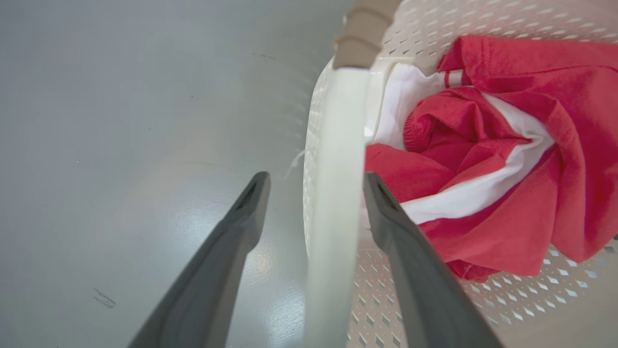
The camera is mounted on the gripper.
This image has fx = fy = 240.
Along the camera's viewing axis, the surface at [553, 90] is 5.2 inches out.
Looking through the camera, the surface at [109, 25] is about 6.4 inches away.
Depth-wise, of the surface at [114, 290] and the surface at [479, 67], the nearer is the surface at [479, 67].
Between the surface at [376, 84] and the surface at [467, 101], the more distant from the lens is the surface at [376, 84].
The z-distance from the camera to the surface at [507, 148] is 5.5 inches.
